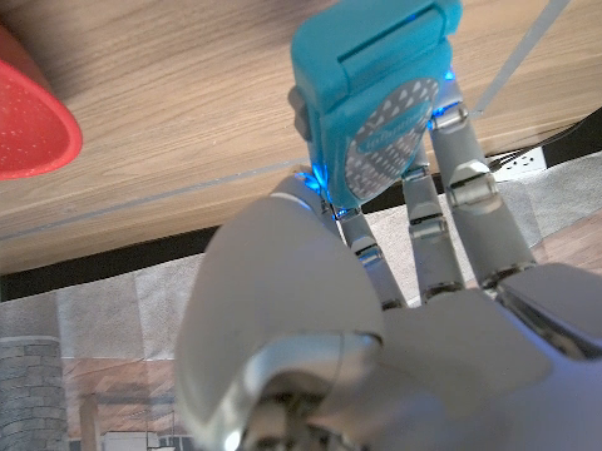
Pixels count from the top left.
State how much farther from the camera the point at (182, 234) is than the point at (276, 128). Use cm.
About 38.5 cm
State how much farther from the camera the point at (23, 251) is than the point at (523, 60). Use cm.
About 35.7 cm
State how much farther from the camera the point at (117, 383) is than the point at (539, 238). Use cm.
About 15.5 cm
